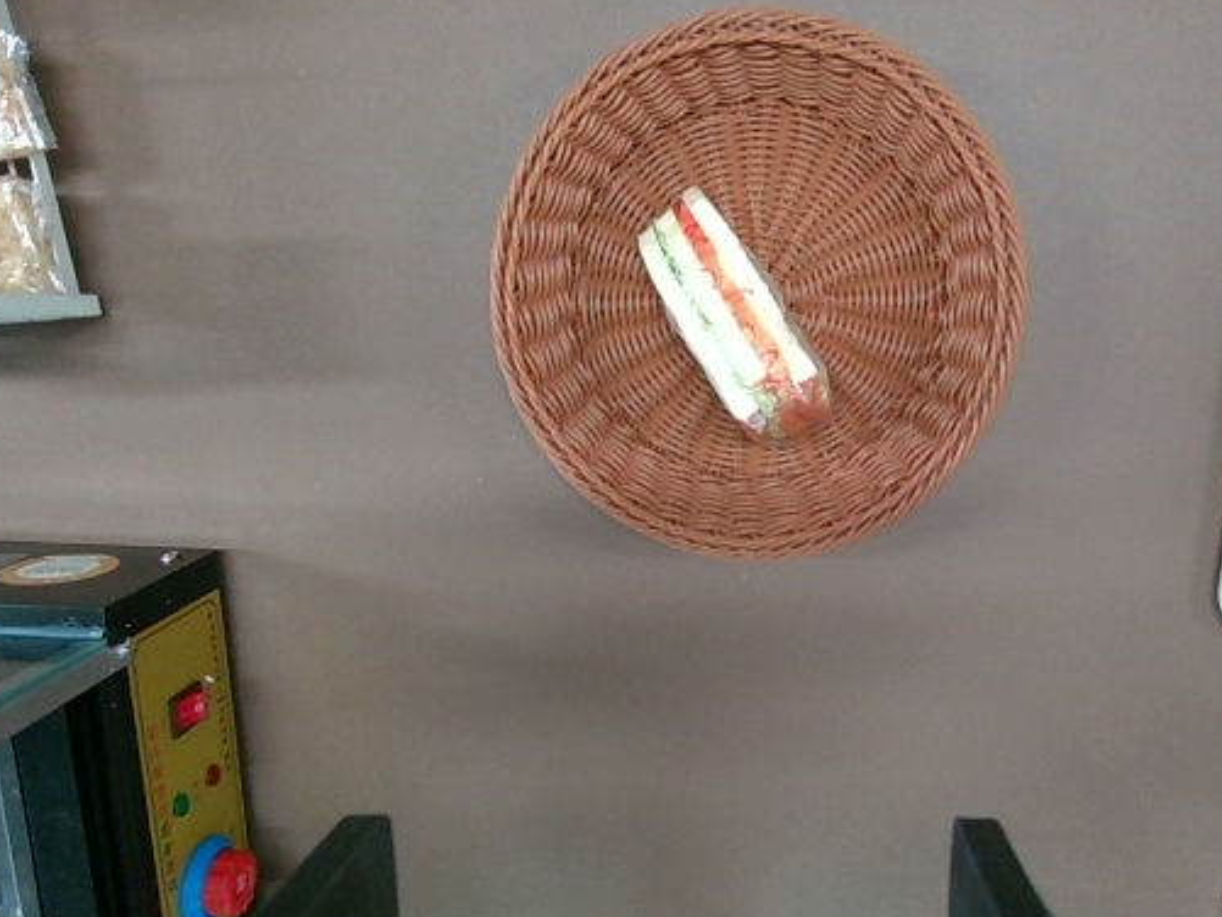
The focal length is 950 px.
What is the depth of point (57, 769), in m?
0.513
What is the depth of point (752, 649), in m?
0.631
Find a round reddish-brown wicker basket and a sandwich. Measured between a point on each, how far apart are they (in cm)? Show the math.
Round reddish-brown wicker basket: pixel (576, 393), depth ≈ 56.5 cm
Sandwich: pixel (732, 315), depth ≈ 48.0 cm
Gap across the image ≈ 9.9 cm
Depth gap = 56.5 - 48.0 = 8.5 cm
Distance = √(gap across the image² + depth gap²) = √(9.9² + 8.5²) = 13.0 cm
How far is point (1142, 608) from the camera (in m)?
0.621
